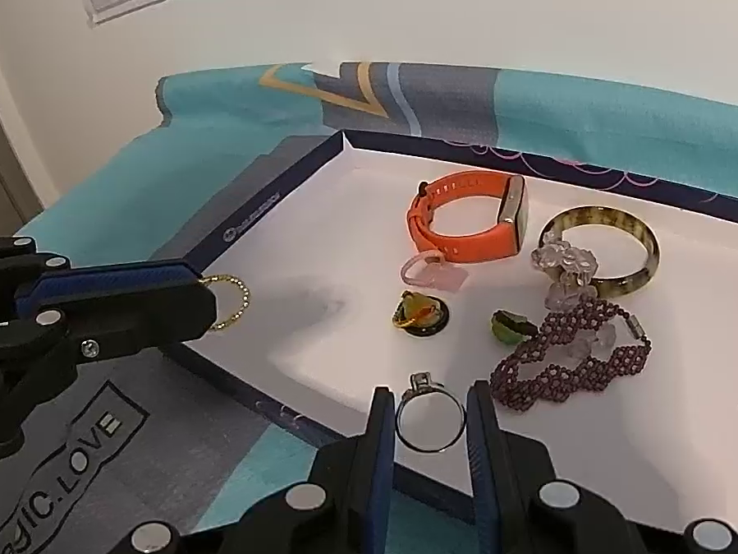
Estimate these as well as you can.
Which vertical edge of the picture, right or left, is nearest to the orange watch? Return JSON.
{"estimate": "right"}
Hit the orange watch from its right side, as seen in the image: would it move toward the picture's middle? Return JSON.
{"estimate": "yes"}
